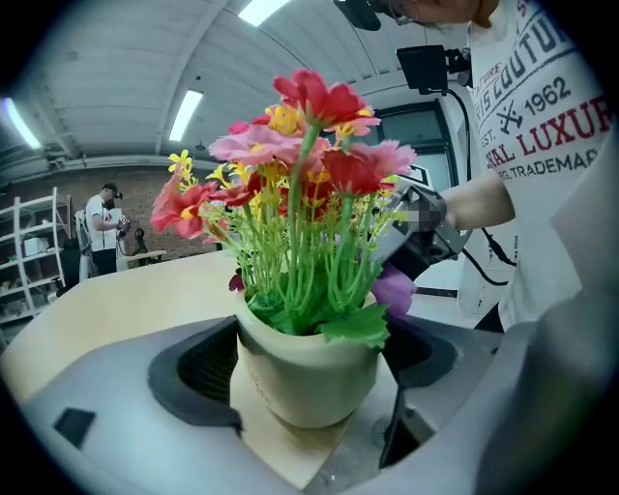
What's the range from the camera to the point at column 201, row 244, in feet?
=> about 11.0 feet
